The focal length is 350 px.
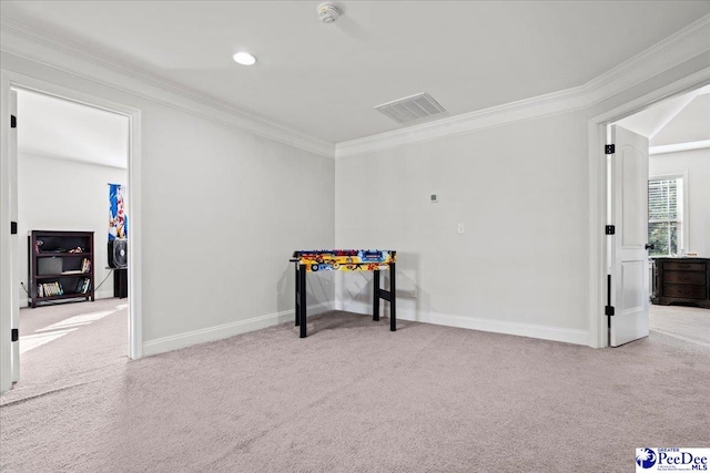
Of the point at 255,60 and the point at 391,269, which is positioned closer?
the point at 255,60

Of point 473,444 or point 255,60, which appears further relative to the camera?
point 255,60

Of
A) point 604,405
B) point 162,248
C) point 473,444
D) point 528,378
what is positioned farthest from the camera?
point 162,248

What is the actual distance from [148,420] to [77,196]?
19.3 feet

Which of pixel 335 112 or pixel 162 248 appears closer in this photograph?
pixel 162 248

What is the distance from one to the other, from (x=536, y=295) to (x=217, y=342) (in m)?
3.15

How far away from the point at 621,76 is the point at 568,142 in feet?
2.09

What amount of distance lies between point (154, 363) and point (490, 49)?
351 centimetres

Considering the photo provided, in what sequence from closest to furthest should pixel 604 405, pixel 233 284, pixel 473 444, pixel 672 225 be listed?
1. pixel 473 444
2. pixel 604 405
3. pixel 233 284
4. pixel 672 225

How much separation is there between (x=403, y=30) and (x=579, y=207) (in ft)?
7.49

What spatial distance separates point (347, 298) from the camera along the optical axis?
4.95m

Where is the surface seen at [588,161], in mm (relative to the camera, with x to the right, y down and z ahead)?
(2123, -686, 3195)

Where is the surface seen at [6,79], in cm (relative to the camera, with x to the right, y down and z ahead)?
(-227, -102, 229)

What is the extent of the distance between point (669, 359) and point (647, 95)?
210cm

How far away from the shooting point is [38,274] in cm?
547

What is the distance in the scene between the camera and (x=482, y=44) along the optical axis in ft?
8.25

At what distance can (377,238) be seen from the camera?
4.67 metres

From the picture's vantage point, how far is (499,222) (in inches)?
147

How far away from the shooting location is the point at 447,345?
3258mm

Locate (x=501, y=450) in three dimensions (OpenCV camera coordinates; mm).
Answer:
(672, 979, 1607)

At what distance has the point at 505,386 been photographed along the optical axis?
2.32 meters

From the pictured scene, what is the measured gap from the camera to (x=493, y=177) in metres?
3.78

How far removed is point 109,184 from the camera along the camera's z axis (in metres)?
6.53
